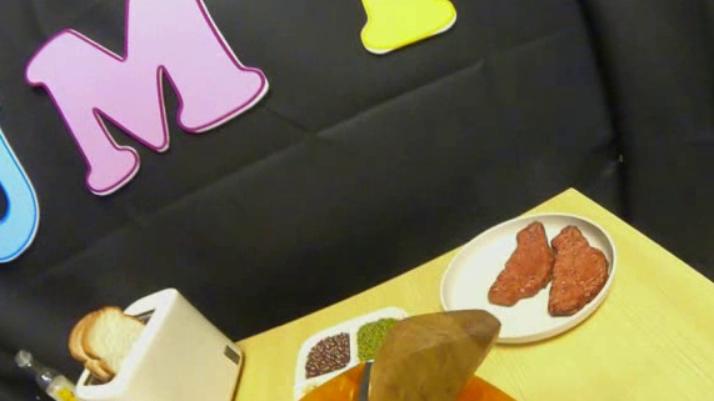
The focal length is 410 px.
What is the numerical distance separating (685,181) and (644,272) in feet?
1.491

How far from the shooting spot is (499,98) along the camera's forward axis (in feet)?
2.142

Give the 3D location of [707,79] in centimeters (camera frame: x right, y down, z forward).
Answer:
(60.6, -23.9, 46.5)

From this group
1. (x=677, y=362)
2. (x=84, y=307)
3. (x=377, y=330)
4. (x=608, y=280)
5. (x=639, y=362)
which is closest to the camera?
(x=677, y=362)

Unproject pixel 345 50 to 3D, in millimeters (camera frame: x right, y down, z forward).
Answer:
(-22, -263, 581)

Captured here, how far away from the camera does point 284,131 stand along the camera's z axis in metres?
0.603

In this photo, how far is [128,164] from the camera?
1.854 ft

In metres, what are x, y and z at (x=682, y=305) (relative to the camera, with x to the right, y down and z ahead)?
(0.314, 0.123, 0.283)

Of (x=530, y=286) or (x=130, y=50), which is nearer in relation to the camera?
(x=530, y=286)

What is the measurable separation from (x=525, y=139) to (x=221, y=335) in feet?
2.104

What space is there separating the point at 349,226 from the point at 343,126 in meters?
0.189

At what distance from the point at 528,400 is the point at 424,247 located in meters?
0.432

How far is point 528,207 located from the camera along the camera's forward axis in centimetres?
73.4

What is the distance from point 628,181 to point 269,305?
2.640 ft

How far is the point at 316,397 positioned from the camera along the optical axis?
0.355 feet

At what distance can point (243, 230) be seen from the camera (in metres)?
0.638

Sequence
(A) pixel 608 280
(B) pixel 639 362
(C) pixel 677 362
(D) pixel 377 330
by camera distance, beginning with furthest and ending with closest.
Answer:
(D) pixel 377 330
(A) pixel 608 280
(B) pixel 639 362
(C) pixel 677 362

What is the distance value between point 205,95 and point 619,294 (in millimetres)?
623

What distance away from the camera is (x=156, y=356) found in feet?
1.307

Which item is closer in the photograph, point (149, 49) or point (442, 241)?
point (149, 49)

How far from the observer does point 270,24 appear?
1.791 ft

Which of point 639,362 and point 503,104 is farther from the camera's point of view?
point 503,104

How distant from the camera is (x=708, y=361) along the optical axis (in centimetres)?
21.6
